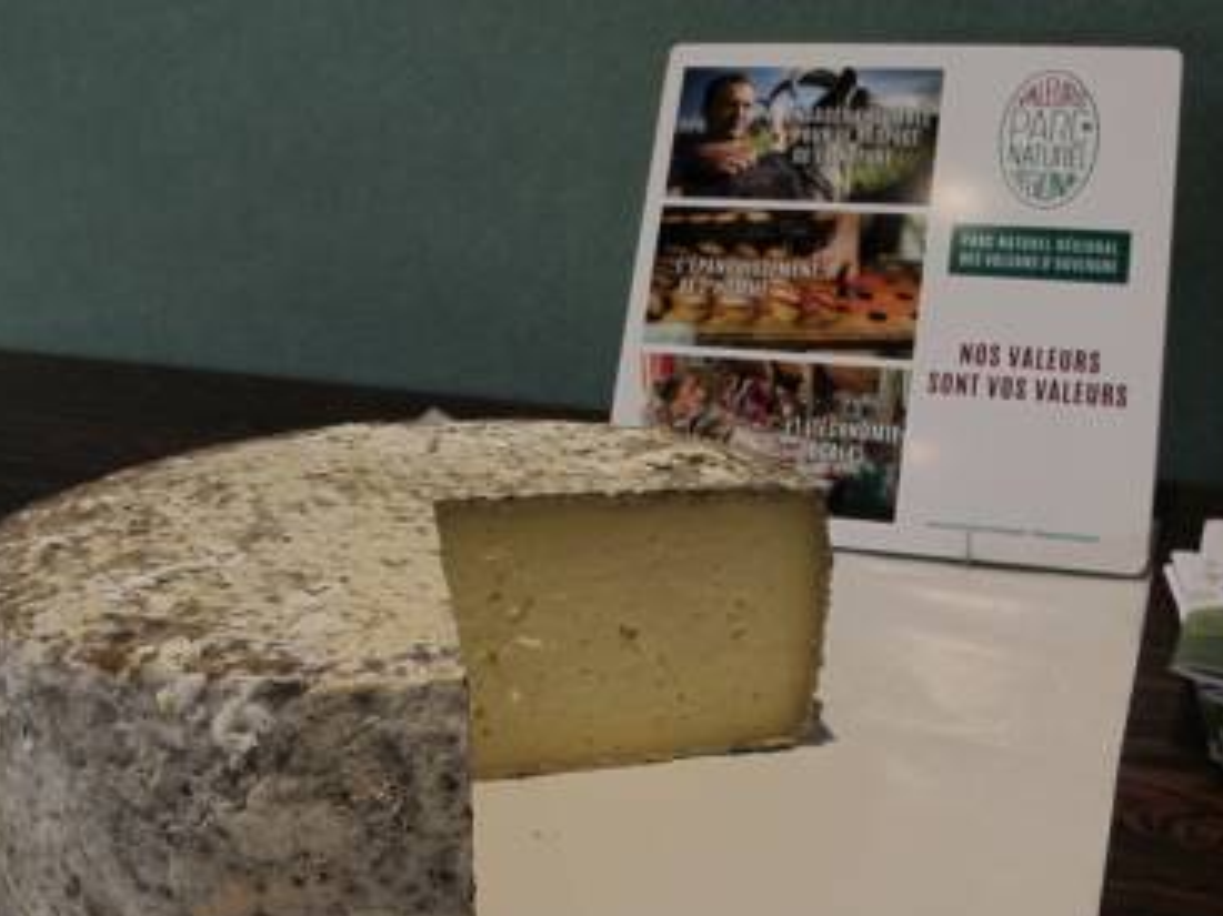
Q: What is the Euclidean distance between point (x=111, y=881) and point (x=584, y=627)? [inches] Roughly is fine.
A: 7 in
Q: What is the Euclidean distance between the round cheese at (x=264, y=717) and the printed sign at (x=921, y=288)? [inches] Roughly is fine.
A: 14 in
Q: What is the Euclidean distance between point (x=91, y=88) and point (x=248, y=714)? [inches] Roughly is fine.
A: 22 in
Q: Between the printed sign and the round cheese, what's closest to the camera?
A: the round cheese
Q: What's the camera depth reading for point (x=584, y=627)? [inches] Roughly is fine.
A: 29 in
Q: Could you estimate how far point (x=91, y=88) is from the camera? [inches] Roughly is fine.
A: 42 in
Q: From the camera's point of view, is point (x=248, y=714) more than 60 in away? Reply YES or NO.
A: NO
